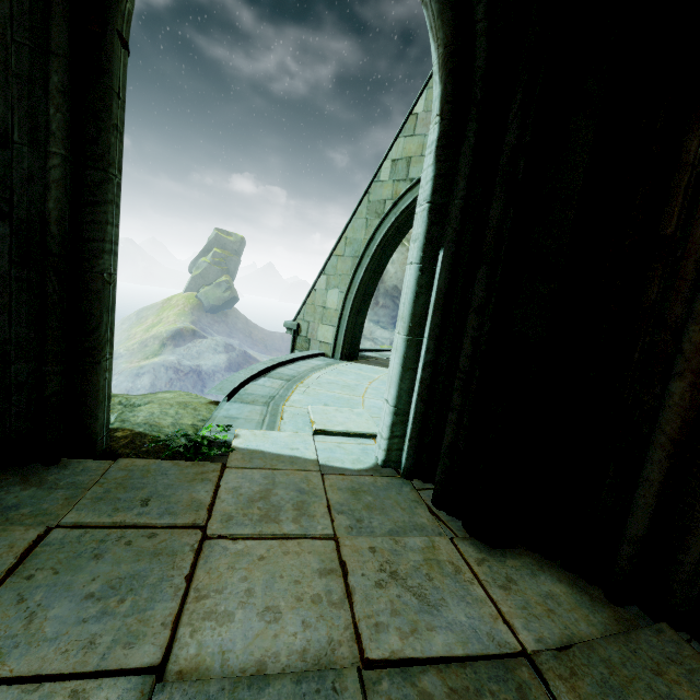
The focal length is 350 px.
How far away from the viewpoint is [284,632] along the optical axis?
5.19 ft

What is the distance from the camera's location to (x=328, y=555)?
6.86 ft

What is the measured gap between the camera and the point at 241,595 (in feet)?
5.69

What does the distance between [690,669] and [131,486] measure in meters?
3.15

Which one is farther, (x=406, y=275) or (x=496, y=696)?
(x=406, y=275)

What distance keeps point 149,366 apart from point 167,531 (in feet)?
160

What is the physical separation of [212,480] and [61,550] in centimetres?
92

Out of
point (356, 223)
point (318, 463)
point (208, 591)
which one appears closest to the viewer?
point (208, 591)

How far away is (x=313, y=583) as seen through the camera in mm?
1872

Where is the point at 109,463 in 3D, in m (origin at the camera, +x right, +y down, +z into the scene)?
(-1.84, 0.87, 2.68)

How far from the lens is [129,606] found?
1573 millimetres

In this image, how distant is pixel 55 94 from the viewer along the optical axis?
214cm

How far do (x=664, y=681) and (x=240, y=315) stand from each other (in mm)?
75335

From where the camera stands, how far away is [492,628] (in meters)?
1.74

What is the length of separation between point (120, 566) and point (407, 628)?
1.46 metres

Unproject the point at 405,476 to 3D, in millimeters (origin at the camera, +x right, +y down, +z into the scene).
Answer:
(493, 1129, 3127)

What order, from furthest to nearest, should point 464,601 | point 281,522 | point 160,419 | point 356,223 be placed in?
point 356,223, point 160,419, point 281,522, point 464,601

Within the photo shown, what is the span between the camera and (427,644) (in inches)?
63.2

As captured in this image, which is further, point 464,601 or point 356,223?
point 356,223

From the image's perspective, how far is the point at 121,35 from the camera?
7.95 ft

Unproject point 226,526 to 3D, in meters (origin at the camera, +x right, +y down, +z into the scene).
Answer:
(-0.76, 1.09, 2.17)

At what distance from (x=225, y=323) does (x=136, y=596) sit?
7117 centimetres

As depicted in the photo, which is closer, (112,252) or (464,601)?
(464,601)
